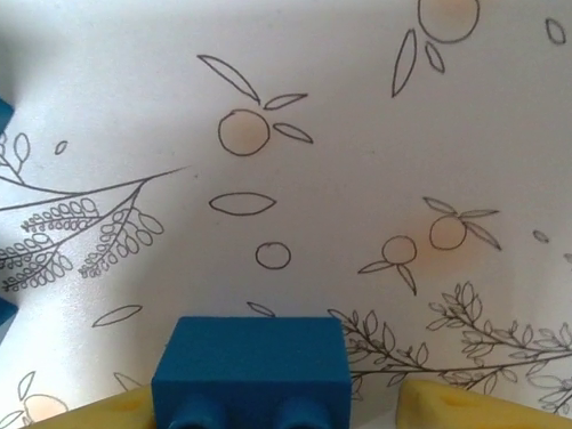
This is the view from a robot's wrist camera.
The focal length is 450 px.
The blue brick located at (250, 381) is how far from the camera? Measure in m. 0.067m
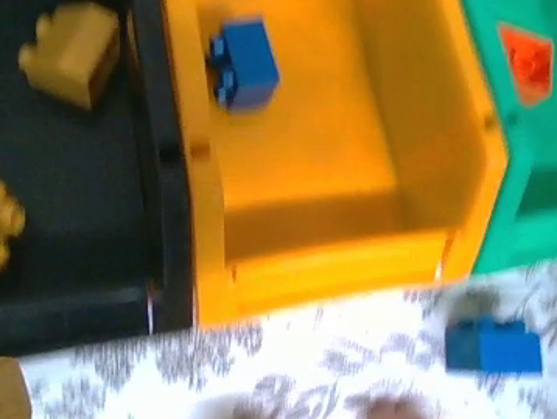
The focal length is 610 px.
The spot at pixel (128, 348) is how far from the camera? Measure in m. 0.259m
